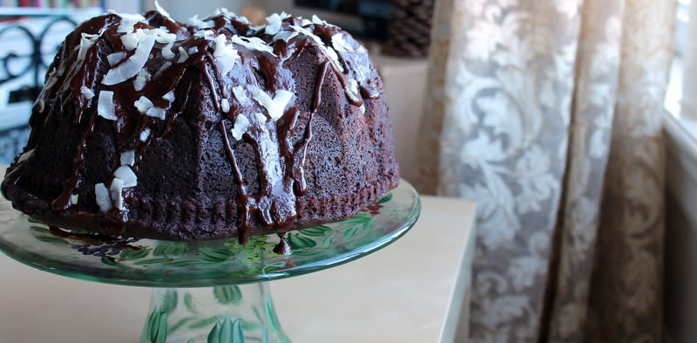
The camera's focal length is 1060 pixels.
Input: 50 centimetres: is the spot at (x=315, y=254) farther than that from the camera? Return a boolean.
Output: true
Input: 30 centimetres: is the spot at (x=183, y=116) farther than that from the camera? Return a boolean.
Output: true
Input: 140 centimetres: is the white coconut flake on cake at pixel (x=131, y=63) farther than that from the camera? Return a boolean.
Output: false
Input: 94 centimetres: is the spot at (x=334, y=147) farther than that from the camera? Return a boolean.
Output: false
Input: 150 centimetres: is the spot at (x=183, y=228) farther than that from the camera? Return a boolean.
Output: false
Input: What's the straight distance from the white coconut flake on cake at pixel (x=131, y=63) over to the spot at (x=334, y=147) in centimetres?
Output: about 13.8 centimetres
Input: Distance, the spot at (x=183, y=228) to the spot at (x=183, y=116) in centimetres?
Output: about 6.7 centimetres
